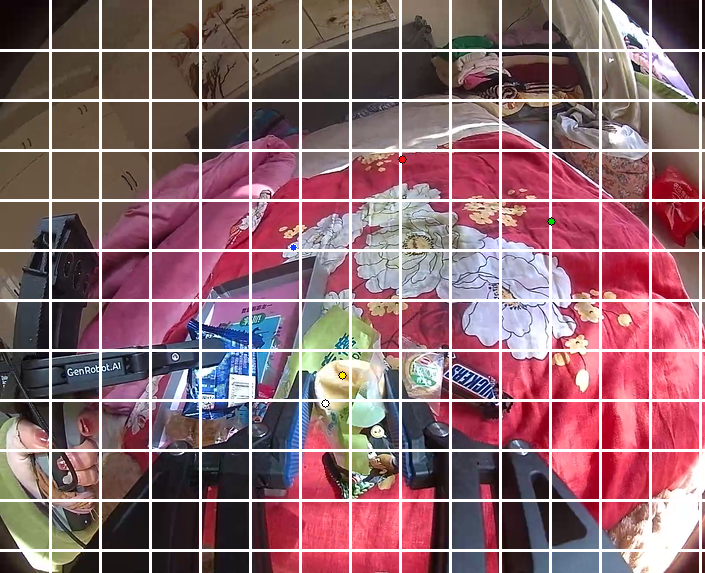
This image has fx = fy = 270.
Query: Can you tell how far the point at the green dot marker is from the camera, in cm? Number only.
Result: 26
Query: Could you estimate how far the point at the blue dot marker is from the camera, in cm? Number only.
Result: 48
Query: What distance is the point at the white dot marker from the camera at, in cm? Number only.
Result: 10
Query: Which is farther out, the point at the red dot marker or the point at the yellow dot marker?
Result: point at the red dot marker
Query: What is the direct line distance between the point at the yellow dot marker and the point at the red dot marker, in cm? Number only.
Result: 59
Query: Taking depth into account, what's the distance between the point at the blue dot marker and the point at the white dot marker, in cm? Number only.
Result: 41
